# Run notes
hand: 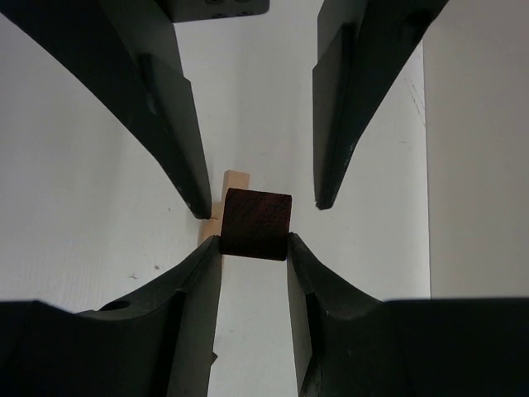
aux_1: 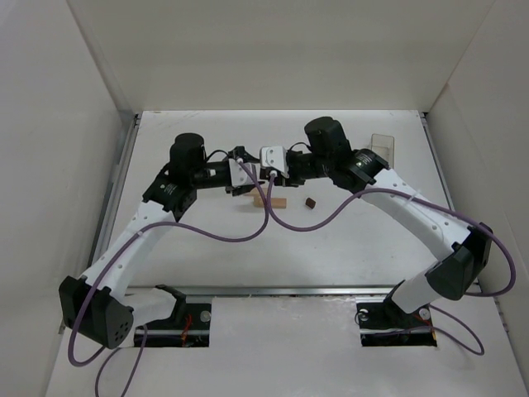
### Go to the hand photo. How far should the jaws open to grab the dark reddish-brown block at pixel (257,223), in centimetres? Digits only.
3.0

